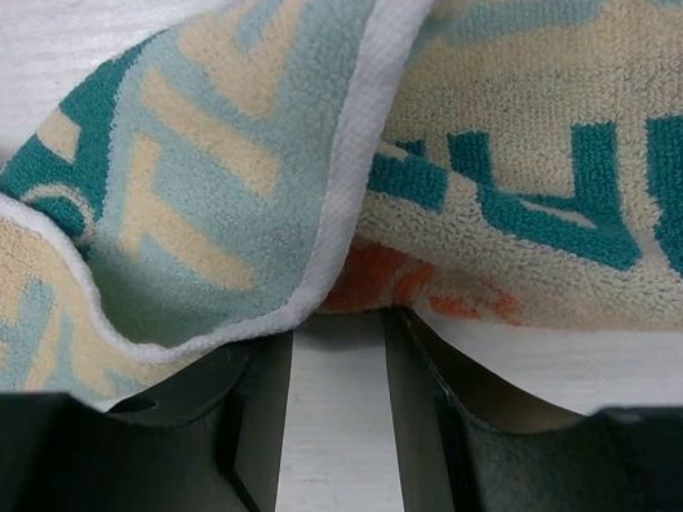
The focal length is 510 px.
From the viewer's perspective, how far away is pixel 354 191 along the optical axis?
0.311ft

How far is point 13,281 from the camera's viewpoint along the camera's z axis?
0.474 ft

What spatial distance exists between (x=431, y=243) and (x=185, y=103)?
61mm

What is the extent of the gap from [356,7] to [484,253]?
0.200ft

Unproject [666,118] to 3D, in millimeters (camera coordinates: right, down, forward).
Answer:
(76, -32, 116)

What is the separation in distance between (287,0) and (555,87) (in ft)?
0.218

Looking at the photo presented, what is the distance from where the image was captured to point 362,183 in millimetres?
94

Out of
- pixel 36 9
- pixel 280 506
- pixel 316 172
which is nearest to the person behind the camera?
pixel 316 172

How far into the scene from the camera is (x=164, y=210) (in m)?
0.117

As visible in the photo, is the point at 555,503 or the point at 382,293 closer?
the point at 555,503

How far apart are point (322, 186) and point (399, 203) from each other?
0.074 ft

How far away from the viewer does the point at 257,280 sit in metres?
0.111

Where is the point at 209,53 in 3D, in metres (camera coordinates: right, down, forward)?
(-0.026, -0.040, 0.100)

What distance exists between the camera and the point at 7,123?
15.0 centimetres

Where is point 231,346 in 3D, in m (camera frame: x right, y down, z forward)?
(-0.023, 0.019, 0.105)

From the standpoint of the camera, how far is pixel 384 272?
0.424 feet

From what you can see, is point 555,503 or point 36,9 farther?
point 36,9

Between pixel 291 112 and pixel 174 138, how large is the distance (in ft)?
0.106

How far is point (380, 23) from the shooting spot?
8.0 cm

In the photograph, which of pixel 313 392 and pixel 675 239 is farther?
pixel 313 392

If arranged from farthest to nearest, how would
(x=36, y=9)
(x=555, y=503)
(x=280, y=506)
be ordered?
(x=280, y=506)
(x=36, y=9)
(x=555, y=503)

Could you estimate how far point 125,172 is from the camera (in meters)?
0.121

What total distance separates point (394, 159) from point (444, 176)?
0.012 m
